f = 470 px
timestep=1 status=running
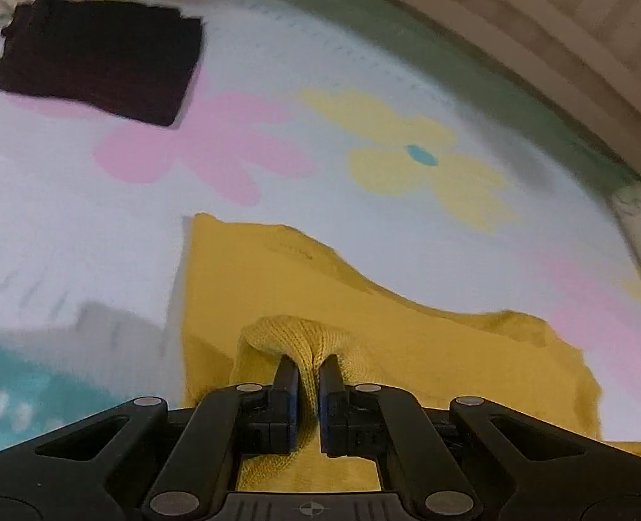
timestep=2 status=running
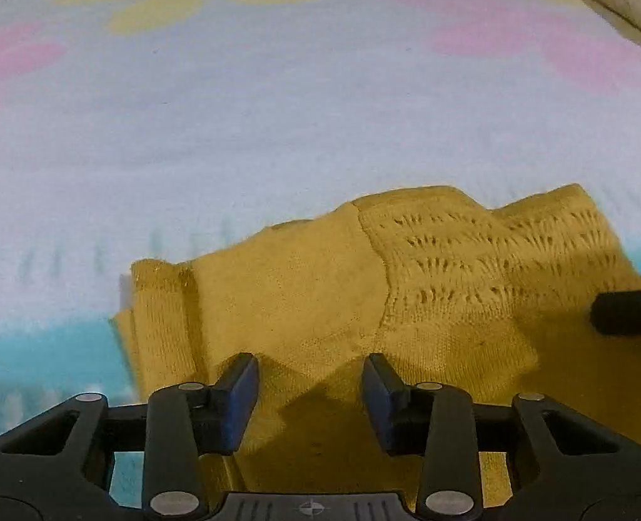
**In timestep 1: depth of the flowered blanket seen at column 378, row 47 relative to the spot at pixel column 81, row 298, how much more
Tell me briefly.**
21.1 inches behind.

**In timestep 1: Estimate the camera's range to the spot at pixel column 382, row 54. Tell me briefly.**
Estimated at 30.6 inches.

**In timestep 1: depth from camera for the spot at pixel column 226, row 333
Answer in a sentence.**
Its depth is about 11.3 inches.

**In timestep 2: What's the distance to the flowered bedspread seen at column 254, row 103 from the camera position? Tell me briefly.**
Looks like 11.6 inches.

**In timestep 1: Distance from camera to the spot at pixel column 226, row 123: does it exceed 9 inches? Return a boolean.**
True

